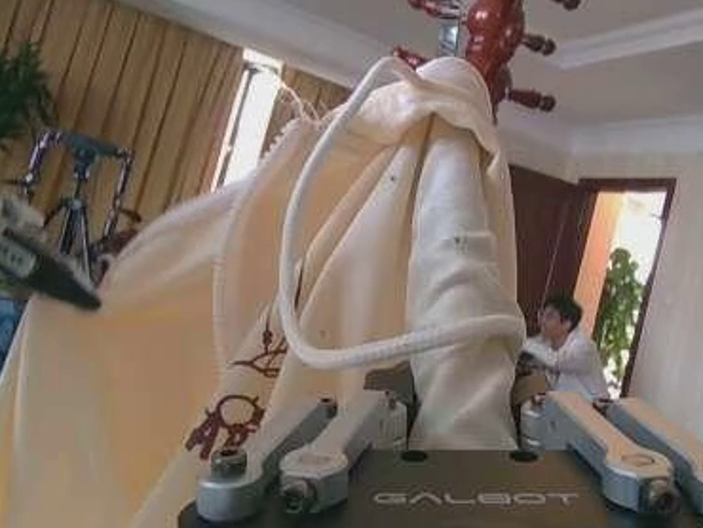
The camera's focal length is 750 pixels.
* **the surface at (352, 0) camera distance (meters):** 4.25
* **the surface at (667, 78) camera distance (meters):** 4.04
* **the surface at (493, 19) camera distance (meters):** 1.04
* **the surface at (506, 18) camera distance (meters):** 1.03
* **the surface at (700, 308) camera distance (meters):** 4.29
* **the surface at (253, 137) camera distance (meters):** 5.47
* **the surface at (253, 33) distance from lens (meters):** 4.74
